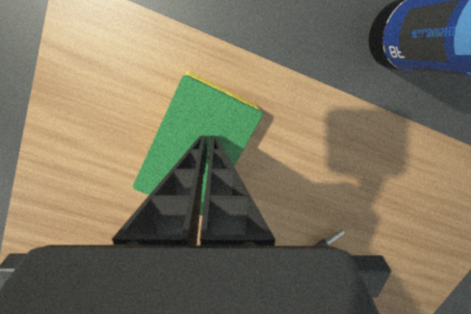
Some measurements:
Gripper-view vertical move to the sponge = up
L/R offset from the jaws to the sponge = left by 8 mm
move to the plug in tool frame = right by 102 mm; down by 104 mm; forward by 13 mm
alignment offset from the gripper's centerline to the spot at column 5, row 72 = left by 137 mm; up by 36 mm
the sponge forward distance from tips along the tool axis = 8 mm
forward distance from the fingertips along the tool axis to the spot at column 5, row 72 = 32 mm
